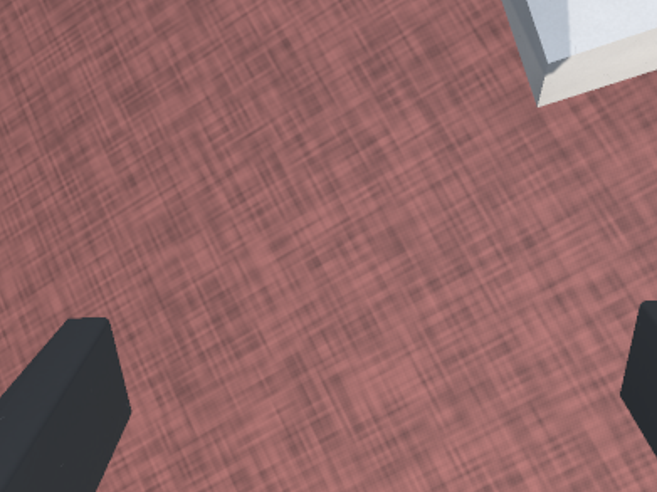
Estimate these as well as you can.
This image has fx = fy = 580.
Give me the range from the camera to the spot at pixel x=350, y=44. 0.188 meters
Need depth of the spot at pixel x=420, y=86 from the camera. 0.180 meters
How far from the camera would you say the spot at pixel x=247, y=247 is? 0.195 meters
